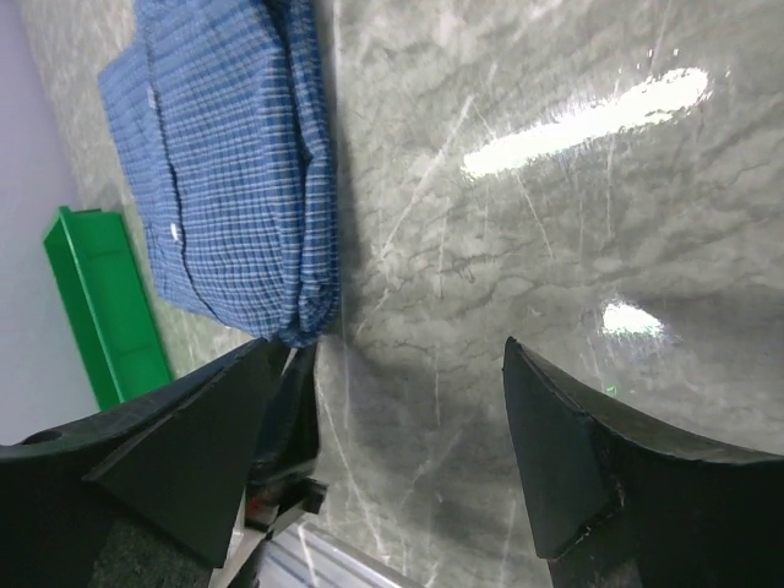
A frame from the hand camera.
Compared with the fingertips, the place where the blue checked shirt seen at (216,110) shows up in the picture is higher.
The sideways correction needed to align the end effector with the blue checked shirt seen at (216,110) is 10.1 centimetres left.
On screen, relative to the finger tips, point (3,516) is lower.
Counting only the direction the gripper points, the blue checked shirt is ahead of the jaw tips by 16.8 centimetres.
